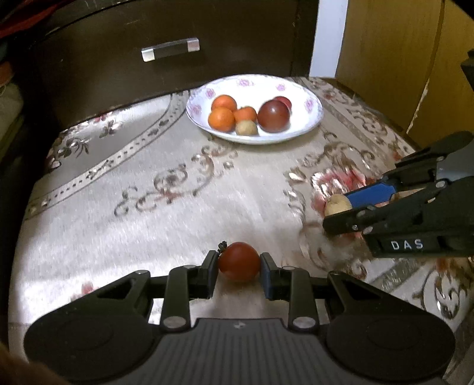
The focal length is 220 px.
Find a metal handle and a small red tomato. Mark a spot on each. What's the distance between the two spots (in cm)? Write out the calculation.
Metal handle: pixel (170, 49), depth ≈ 25.9 cm
Small red tomato: pixel (239, 261), depth ≈ 13.7 cm
Gap in the image plane ≈ 28.9 cm
Depth gap = 25.9 - 13.7 = 12.2 cm
Distance = √(gap in the image plane² + depth gap²) = √(28.9² + 12.2²) = 31.4 cm
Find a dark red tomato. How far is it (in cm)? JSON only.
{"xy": [274, 115], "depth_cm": 23.9}
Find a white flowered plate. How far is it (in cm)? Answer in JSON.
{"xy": [314, 104], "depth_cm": 26.8}
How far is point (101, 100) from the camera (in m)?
0.290
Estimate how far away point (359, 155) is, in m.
0.246
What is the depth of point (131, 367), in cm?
3.8
